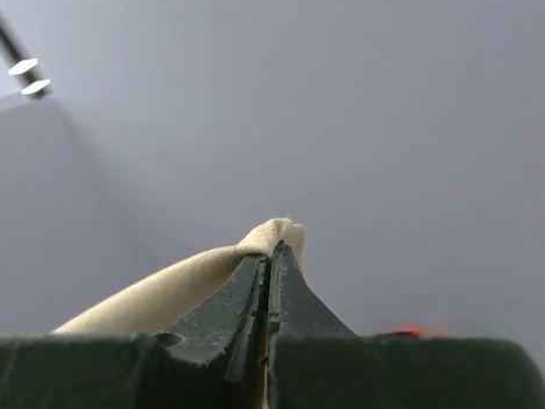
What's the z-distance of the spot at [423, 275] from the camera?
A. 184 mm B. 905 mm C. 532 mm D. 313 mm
B
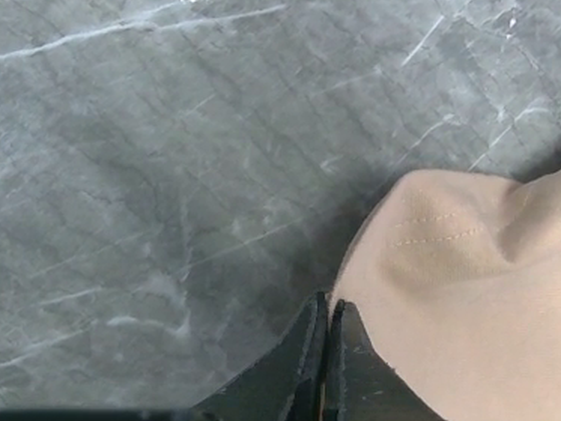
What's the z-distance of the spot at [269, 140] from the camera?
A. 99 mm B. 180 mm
B
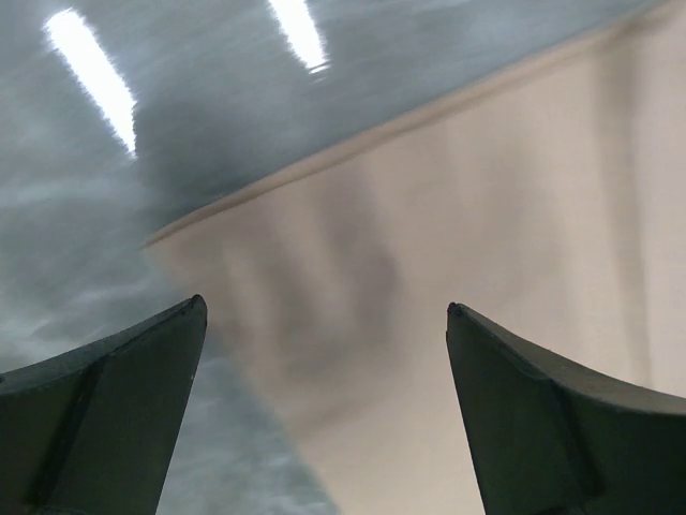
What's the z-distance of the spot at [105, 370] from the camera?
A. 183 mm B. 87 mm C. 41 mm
B
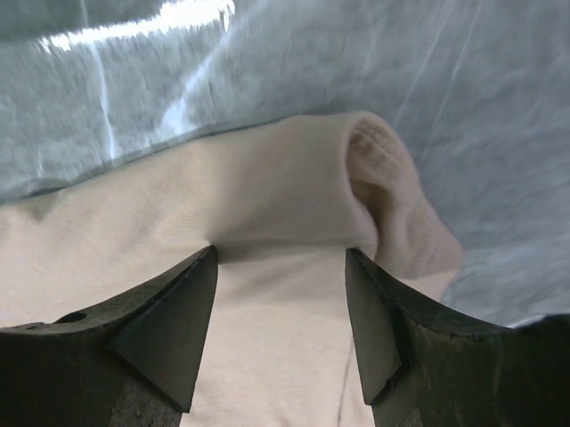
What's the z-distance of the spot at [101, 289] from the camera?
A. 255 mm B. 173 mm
B
